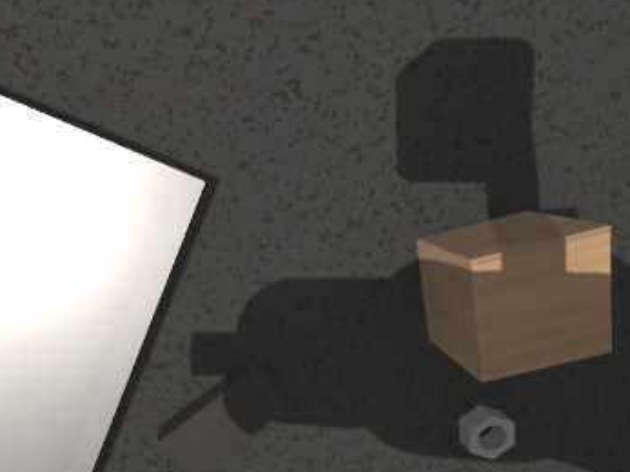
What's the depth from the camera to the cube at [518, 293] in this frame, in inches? 5.7 inches
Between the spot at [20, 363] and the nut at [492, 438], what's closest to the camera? The spot at [20, 363]
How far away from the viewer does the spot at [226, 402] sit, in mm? 158 millimetres
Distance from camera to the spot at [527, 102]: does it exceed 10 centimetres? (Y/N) Y
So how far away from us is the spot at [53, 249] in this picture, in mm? 146 millimetres
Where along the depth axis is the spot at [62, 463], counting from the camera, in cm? 15.7 centimetres
